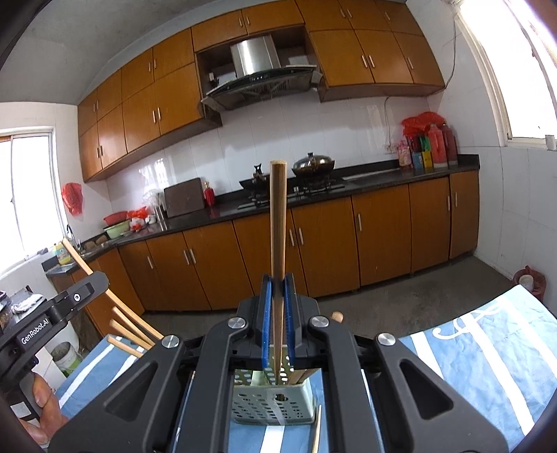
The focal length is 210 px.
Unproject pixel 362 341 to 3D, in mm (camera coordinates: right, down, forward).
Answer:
(33, 45, 71)

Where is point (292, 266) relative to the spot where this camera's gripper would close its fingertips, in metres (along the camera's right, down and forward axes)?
(0.094, 0.228, 1.277)

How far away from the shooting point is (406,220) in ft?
4.127

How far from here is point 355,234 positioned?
4.316ft

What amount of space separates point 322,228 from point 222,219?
2.086 ft

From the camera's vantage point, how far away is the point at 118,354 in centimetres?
38.8

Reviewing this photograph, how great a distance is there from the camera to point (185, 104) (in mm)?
1340

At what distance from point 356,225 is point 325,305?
0.596 meters

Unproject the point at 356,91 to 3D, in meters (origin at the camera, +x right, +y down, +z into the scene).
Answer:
(0.621, -1.070, 1.384)

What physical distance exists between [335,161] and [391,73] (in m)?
0.919

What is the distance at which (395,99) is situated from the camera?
5.004 ft

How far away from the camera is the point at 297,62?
1.520 metres

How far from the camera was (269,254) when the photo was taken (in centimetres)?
139.1

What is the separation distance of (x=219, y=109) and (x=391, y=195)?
1505 millimetres

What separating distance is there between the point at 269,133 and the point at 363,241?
115.8 centimetres

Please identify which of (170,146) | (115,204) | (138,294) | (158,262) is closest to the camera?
(158,262)

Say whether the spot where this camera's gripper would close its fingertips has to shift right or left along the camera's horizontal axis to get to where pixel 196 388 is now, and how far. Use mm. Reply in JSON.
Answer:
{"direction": "left", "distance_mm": 24}

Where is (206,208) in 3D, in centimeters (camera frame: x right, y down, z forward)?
(-61.9, -15.0, 177.8)

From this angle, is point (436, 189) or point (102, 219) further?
point (102, 219)

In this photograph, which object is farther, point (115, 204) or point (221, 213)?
point (115, 204)

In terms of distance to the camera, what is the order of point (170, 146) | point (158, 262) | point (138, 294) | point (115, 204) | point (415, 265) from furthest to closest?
point (115, 204) → point (170, 146) → point (138, 294) → point (158, 262) → point (415, 265)

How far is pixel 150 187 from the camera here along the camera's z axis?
6.368 ft

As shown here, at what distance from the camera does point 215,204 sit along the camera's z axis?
1.870 meters

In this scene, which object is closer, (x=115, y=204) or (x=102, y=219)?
(x=102, y=219)

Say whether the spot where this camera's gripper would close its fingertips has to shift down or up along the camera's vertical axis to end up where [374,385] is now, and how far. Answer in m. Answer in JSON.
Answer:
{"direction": "down", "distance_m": 0.020}

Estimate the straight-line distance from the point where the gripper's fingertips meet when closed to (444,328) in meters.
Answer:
0.413

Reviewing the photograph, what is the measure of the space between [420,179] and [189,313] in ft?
6.764
